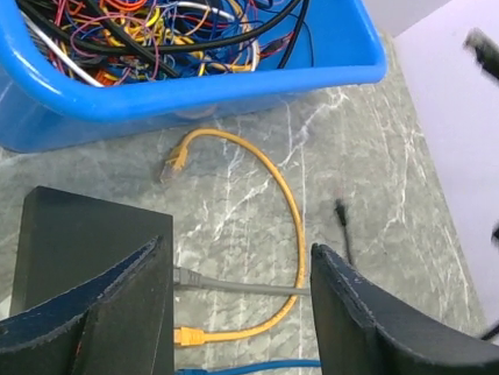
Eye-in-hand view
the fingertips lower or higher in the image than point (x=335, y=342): Higher.
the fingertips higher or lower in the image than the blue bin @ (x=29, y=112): Lower.
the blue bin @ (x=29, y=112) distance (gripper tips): 6 in.
